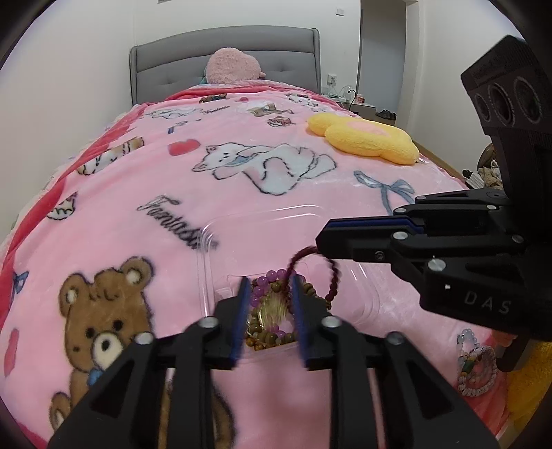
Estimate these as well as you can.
Where in the image do you see a pink plush blanket, and how far from the camera (in cm)? Not visible? Then just say "unknown". Answer: (242, 214), 26cm
between the grey tufted headboard at (172, 62) and the spot at pixel (337, 295) which is further from camera
Not visible? Then just say "unknown". Answer: The grey tufted headboard at (172, 62)
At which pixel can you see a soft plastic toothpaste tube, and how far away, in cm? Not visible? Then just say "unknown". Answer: unknown
